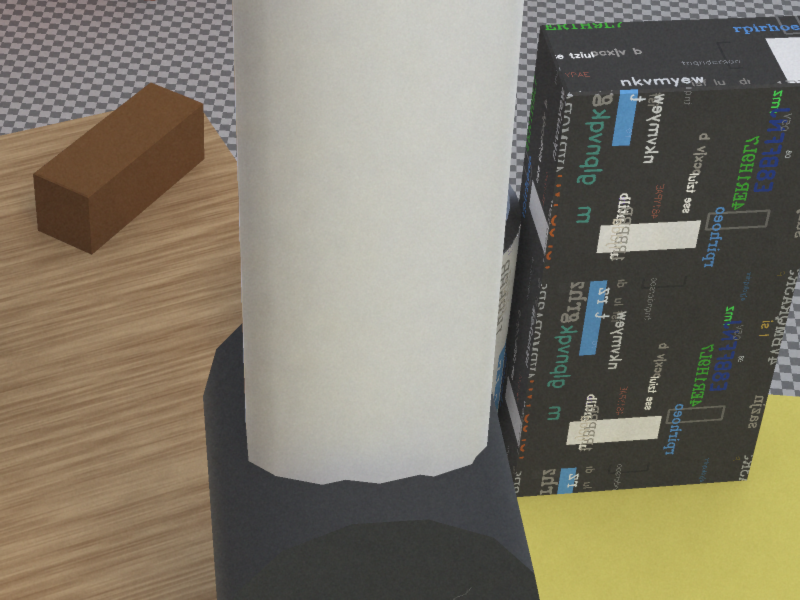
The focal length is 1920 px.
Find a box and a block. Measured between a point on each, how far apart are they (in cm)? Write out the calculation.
Box: pixel (652, 252), depth ≈ 60.3 cm
Block: pixel (119, 167), depth ≈ 75.2 cm
Difference in the image plane ≈ 19.3 cm
Depth difference = 75.2 - 60.3 = 14.9 cm
Straight-line distance = sqrt(difference in the image plane^2 + depth difference^2) = sqrt(19.3^2 + 14.9^2) = 24.4 cm
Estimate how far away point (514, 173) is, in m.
2.22
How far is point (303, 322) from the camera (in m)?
0.37
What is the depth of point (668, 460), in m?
0.67
